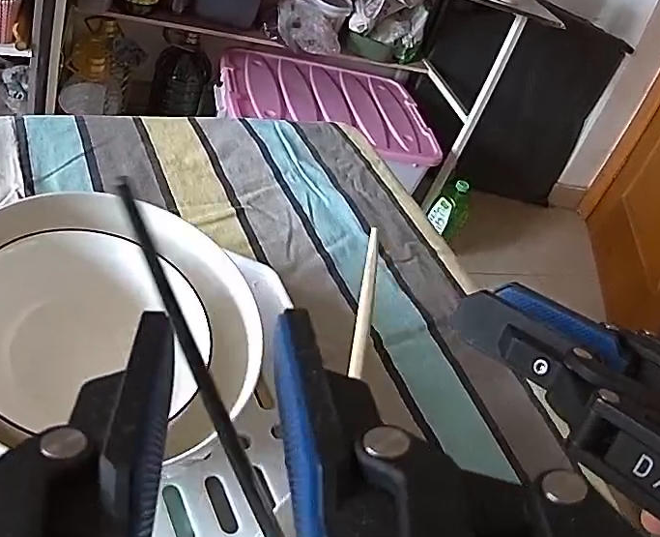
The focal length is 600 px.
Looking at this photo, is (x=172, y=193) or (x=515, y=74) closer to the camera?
(x=172, y=193)

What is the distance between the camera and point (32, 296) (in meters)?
0.26

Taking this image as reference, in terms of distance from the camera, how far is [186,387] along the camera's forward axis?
9.63 inches

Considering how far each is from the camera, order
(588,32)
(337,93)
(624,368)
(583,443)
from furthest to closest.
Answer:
(588,32) → (337,93) → (624,368) → (583,443)

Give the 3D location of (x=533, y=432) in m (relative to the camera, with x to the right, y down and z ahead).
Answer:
(0.149, 0.119, 0.401)

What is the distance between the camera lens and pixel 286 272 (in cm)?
42.3

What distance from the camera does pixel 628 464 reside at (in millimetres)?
130

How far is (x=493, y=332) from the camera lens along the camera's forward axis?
0.20 metres

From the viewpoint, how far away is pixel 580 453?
0.14 meters

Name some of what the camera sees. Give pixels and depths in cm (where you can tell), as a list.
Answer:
- wooden chopstick (364,302)
- black chopstick (200,370)
- white black-rimmed bowl (74,313): 27.1 cm

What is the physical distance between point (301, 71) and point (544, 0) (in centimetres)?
88.0

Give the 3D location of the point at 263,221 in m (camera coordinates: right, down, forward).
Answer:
(-0.051, -0.036, 0.450)

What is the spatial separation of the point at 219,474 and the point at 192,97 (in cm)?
132.1

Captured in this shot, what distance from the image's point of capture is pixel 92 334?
0.891 ft

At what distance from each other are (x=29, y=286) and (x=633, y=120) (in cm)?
214.9

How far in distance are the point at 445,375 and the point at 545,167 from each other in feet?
5.85

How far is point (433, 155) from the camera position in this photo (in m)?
1.41

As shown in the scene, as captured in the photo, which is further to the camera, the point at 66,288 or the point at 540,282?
the point at 540,282
